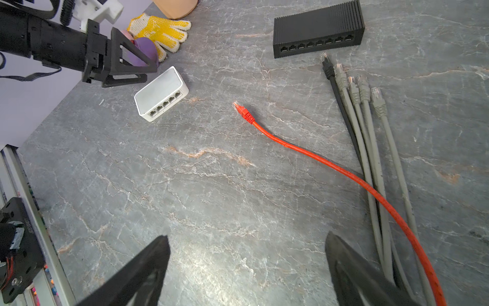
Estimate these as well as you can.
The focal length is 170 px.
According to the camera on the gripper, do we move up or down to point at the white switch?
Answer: up
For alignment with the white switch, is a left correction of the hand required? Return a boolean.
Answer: true
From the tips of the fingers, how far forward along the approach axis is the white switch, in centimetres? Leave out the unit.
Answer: 28.8
